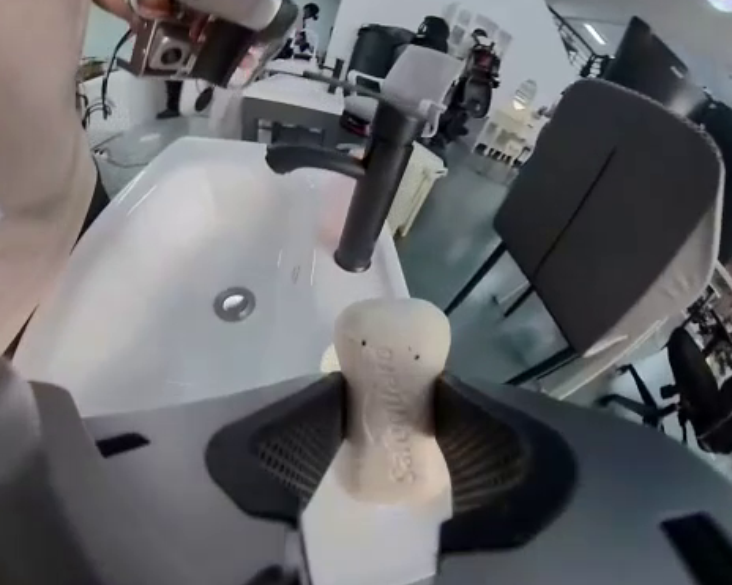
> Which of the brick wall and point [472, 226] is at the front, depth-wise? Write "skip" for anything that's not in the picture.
skip
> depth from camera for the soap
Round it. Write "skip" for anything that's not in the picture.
Around 10 cm
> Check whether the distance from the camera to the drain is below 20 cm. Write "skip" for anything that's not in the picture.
No
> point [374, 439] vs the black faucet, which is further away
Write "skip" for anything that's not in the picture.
The black faucet
